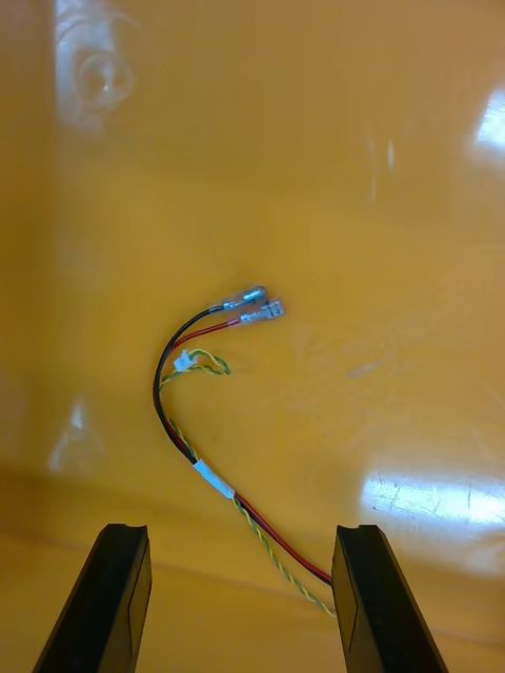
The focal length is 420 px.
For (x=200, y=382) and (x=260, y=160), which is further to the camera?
(x=200, y=382)

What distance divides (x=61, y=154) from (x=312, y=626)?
0.24 meters

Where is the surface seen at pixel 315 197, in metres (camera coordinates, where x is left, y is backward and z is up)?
(-0.025, -0.144, 0.048)

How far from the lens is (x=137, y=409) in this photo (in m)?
0.18

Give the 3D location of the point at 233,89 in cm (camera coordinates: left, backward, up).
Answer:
(0.3, -13.5, 8.1)

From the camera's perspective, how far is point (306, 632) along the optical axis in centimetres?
20.1

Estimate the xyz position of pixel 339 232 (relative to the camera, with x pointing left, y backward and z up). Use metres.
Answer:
(-0.034, -0.147, 0.037)

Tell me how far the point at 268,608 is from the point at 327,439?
0.10 m

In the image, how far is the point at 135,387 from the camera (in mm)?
176

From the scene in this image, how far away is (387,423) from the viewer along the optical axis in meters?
0.17

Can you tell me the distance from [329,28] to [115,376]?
0.15 metres

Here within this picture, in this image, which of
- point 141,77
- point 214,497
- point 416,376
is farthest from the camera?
point 214,497

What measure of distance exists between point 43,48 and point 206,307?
0.10 meters

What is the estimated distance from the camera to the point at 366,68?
0.13m

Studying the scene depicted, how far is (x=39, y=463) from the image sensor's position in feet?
0.64

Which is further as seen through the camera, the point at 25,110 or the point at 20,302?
the point at 20,302

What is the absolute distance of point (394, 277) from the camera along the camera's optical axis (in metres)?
0.15

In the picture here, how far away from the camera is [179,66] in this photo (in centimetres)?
13.4

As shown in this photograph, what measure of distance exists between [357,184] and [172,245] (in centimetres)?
6.9

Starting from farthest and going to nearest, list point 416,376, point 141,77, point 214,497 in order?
point 214,497 > point 416,376 > point 141,77

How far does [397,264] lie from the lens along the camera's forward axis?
0.15 metres

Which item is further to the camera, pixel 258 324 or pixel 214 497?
pixel 214 497

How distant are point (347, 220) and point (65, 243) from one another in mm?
105
